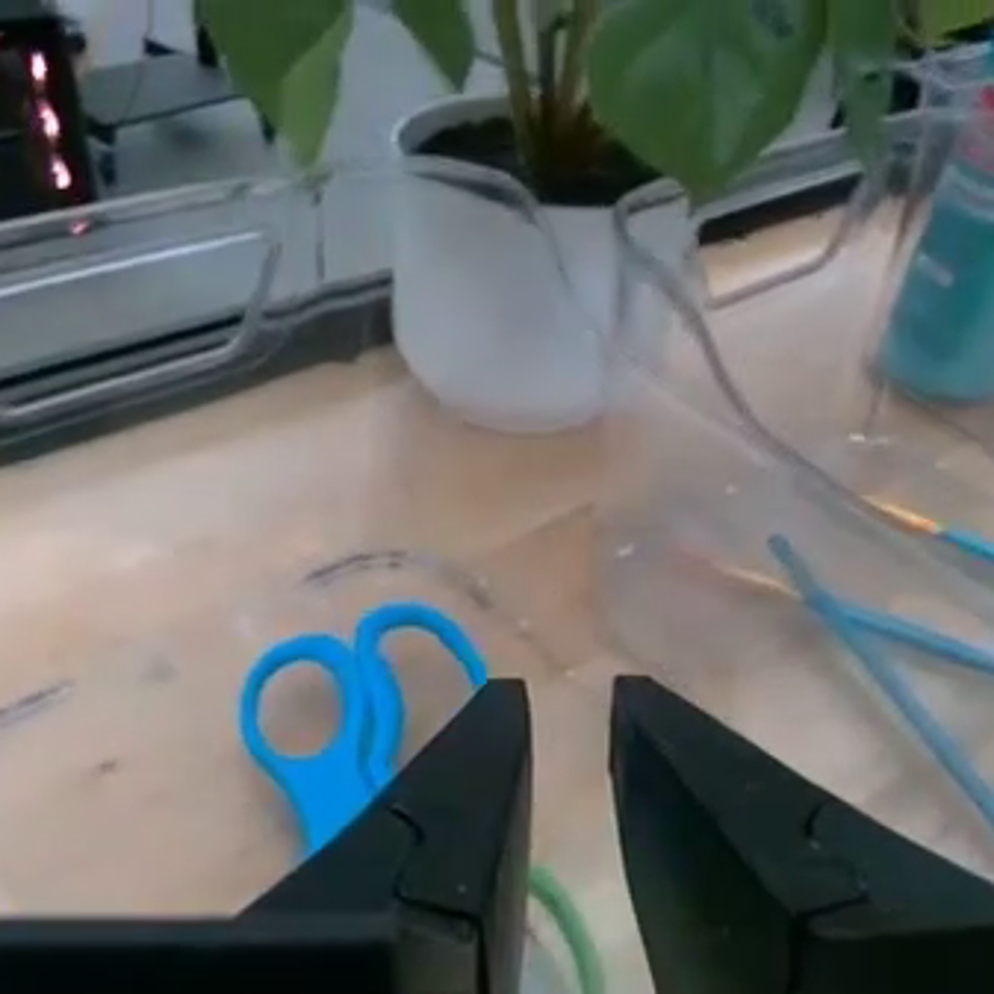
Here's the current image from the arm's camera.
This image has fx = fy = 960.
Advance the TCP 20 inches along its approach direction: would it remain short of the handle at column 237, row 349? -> Nope.
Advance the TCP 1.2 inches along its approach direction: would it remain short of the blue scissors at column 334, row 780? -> Yep.
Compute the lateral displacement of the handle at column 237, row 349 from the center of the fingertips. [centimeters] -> Laterally, the handle at column 237, row 349 lies away from the gripper tips by 9.3 centimeters to the left.
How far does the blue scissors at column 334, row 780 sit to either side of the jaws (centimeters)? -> Lining my fingers up with the blue scissors at column 334, row 780 takes a sideways move of 3.9 centimeters to the left.
